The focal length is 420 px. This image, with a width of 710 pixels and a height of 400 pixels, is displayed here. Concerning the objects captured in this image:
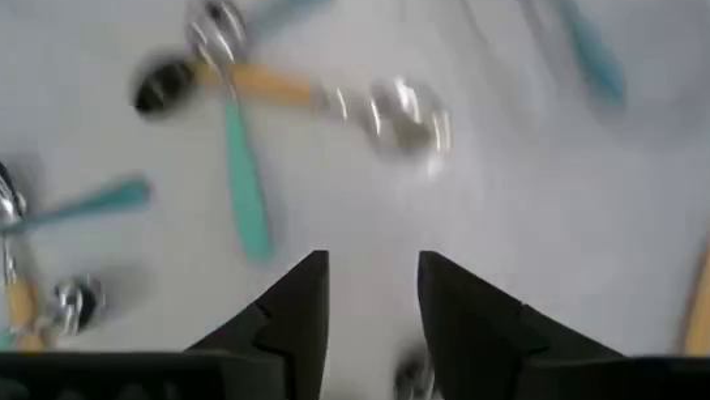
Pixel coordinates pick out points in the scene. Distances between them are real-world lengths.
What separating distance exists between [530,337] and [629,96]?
300 mm

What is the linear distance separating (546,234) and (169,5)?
30.8cm

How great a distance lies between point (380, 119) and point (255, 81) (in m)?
0.091

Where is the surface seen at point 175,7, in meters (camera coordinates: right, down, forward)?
(-0.128, -0.137, 0.293)

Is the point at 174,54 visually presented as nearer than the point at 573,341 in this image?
No

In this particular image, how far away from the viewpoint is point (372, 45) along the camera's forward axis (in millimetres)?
296

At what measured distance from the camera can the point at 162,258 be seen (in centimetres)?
28.8

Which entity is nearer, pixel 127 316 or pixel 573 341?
pixel 573 341

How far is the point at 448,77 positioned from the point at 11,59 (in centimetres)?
31.1

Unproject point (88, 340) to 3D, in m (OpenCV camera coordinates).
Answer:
(-0.186, 0.098, 0.284)

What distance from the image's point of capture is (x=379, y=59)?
29.6 centimetres

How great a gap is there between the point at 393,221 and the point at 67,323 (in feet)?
0.781

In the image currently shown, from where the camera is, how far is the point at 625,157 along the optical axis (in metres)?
0.299

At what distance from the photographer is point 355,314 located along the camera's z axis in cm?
29.1

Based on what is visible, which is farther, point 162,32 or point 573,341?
point 162,32

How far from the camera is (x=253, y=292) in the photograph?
0.289m

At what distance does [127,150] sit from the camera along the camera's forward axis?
11.38 inches

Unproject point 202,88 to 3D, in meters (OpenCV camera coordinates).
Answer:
(-0.107, -0.078, 0.292)

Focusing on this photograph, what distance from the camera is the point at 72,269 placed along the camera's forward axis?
285mm

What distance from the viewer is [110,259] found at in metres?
0.286

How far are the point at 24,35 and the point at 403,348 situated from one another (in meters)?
0.347
